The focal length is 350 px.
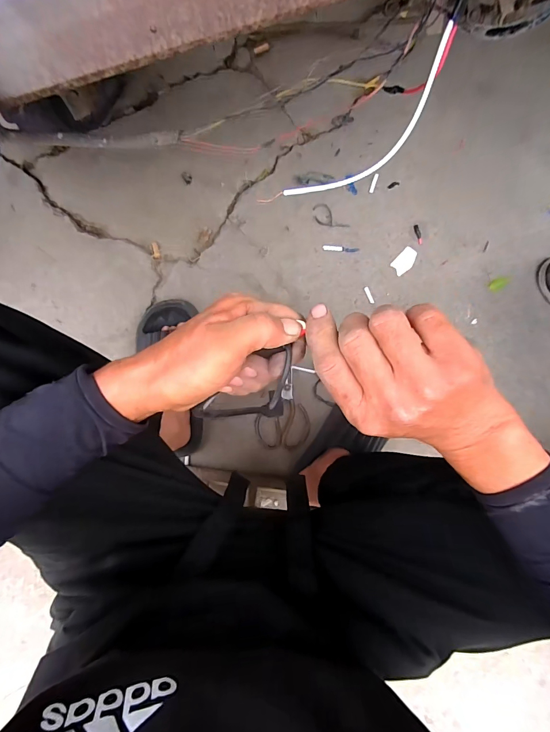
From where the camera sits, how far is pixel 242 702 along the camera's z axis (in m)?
0.22

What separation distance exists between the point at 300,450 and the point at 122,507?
0.41 m

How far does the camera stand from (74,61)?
0.743 feet

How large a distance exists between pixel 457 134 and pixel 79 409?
87.2 cm

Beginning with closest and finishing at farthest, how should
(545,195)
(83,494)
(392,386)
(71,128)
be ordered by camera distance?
(392,386) → (83,494) → (71,128) → (545,195)

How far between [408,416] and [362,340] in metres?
0.05

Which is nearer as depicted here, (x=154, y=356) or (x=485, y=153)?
(x=154, y=356)

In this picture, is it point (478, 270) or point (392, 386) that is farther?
point (478, 270)

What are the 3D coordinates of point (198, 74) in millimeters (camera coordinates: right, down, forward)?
(-145, -552, 664)

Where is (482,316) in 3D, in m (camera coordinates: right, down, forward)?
(0.437, -0.104, 0.741)

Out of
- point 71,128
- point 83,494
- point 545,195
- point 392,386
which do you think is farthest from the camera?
point 545,195

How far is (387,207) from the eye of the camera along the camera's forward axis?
0.70m

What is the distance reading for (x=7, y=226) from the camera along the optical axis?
64.3cm

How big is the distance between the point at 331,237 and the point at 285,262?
103mm

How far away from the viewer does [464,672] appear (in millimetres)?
771

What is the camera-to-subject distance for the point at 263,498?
2.368 ft

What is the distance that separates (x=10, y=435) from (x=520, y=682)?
3.460 feet

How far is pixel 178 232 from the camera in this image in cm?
68.8

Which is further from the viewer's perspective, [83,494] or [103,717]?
[83,494]

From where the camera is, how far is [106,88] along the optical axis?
0.63 metres

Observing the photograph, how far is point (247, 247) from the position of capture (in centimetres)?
69.0

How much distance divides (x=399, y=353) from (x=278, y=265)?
538mm

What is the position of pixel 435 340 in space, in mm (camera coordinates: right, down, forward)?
(93, -15, 203)
